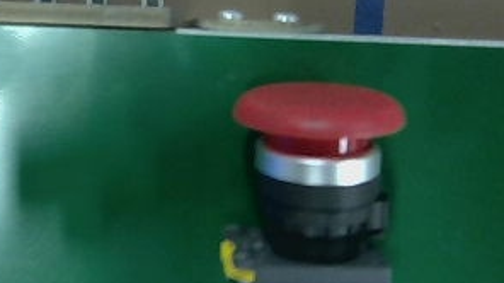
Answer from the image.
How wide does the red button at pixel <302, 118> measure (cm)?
1.9
